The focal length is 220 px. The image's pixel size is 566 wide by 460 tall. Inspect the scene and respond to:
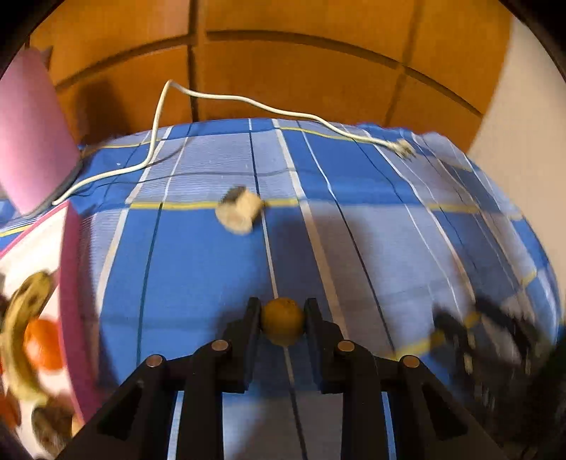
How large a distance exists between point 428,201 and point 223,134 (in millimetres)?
304

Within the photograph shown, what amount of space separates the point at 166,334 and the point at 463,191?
0.482 meters

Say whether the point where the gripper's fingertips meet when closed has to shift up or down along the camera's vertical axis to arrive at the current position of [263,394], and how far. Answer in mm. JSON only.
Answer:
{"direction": "down", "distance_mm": 51}

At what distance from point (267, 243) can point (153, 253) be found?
9.2cm

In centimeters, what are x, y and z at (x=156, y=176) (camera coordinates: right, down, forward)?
(-13.9, -7.7, 20.4)

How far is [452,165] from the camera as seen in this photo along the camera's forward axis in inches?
13.86

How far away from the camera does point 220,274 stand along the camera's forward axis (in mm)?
150

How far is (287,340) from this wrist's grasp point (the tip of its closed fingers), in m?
0.031

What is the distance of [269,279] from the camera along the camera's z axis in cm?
15.4

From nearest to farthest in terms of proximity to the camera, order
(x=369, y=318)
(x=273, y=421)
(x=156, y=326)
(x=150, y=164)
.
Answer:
(x=273, y=421), (x=156, y=326), (x=369, y=318), (x=150, y=164)

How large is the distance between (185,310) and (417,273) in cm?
19.5

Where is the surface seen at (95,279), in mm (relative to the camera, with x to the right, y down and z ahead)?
(-146, 26, 122)

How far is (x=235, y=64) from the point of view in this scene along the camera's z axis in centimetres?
25.4

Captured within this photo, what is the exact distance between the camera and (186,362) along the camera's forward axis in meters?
0.069

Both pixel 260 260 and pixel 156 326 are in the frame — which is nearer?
pixel 156 326

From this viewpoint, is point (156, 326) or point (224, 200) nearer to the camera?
point (156, 326)

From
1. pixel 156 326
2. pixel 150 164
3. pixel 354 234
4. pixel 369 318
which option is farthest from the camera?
pixel 150 164

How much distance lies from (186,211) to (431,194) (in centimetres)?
31.8

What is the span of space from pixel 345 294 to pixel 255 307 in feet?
0.256

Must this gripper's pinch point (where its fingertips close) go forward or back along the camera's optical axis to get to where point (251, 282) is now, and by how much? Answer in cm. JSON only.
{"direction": "forward", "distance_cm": 1.9}

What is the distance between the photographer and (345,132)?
315mm

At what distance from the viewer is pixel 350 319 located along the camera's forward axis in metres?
0.141

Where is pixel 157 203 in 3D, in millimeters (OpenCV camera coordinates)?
(-116, -40, 179)

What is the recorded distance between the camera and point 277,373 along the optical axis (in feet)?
0.375

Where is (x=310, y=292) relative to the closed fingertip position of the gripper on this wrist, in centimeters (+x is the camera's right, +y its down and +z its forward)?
(2.1, -0.2, 2.1)

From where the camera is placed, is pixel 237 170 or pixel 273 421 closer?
pixel 273 421

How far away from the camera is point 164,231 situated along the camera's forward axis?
16.3 centimetres
